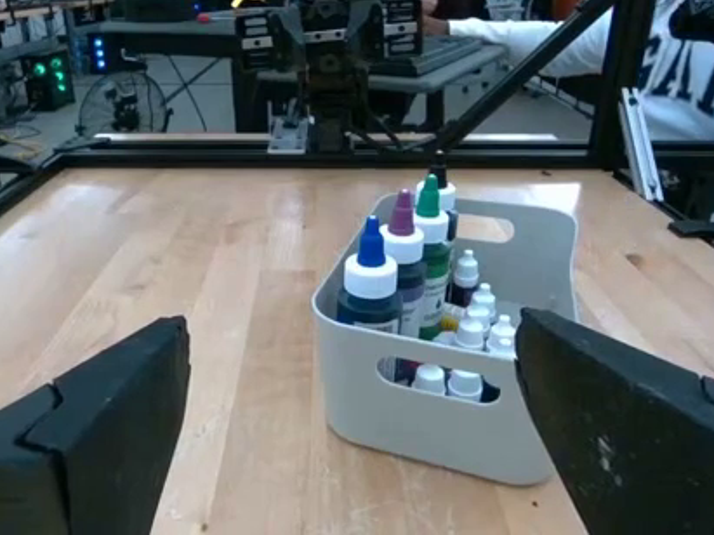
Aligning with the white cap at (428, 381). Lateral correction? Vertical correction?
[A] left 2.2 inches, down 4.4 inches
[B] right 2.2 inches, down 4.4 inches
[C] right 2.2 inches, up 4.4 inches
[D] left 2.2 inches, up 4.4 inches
B
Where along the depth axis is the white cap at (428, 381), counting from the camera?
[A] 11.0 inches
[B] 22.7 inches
A
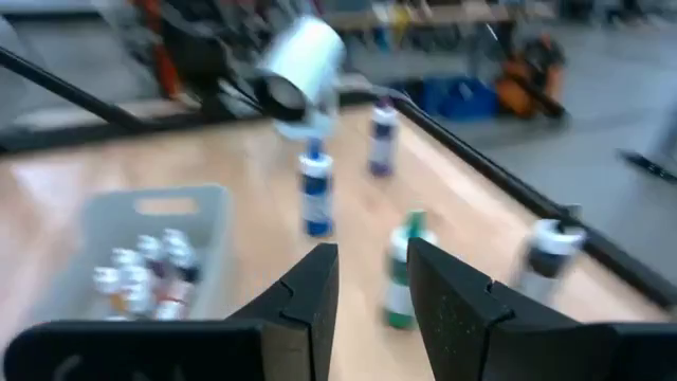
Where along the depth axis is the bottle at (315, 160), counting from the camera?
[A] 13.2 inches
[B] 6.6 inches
A
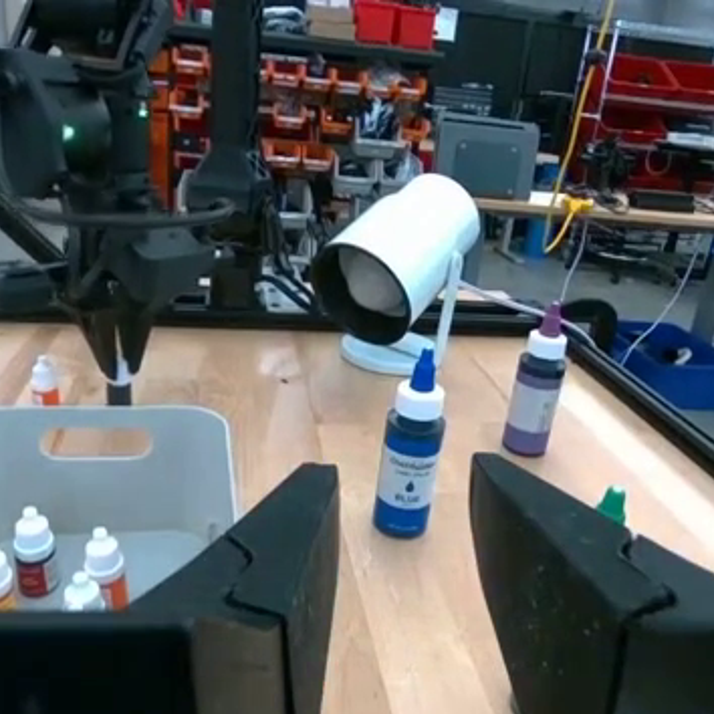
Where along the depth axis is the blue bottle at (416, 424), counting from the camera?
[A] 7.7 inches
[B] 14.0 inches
B
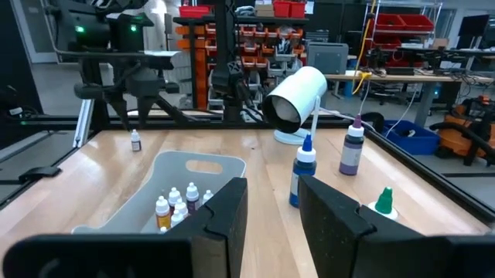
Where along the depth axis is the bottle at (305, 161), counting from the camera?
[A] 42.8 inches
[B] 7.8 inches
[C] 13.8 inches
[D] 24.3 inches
C
